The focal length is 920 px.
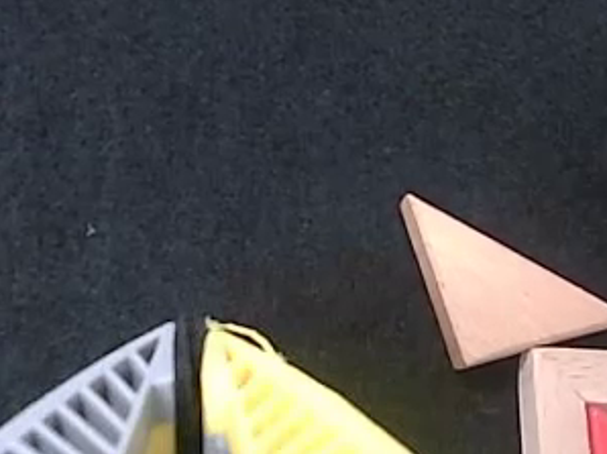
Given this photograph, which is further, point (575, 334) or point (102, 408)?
point (575, 334)

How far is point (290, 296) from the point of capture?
0.18 metres

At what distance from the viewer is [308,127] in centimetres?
19.1

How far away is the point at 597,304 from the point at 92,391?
10.1 centimetres

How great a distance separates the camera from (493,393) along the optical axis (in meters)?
0.18

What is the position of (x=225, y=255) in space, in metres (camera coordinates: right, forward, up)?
(-0.015, 0.180, -0.006)

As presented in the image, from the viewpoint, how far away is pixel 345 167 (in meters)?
0.19

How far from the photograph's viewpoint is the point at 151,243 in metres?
0.18

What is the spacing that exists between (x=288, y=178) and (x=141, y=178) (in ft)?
0.10

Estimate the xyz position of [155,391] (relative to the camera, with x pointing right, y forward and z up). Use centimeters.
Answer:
(-1.9, 12.0, -2.2)

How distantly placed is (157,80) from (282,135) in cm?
2.8

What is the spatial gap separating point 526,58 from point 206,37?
69 millimetres

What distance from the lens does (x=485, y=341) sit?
0.17 meters

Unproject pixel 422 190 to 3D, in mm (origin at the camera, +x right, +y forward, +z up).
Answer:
(24, 190, 7)

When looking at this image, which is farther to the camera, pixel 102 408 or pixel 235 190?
pixel 235 190

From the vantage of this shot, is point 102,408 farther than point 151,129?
No

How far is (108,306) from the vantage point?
0.17 meters

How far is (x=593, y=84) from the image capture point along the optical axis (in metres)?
0.20

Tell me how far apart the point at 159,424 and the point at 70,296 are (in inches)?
2.33

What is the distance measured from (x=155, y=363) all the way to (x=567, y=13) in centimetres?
13.1

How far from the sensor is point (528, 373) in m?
0.18
